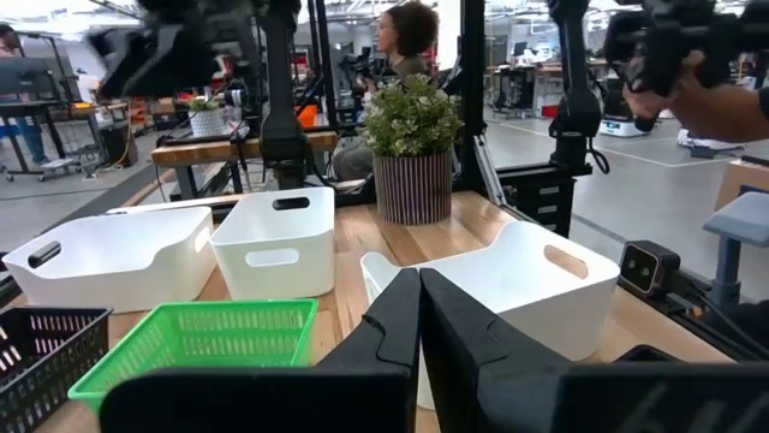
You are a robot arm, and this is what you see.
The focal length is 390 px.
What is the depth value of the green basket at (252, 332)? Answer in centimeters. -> 37.5
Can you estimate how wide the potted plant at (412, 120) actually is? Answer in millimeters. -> 138
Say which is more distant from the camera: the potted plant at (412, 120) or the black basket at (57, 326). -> potted plant
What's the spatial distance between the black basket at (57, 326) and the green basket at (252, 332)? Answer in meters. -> 0.212
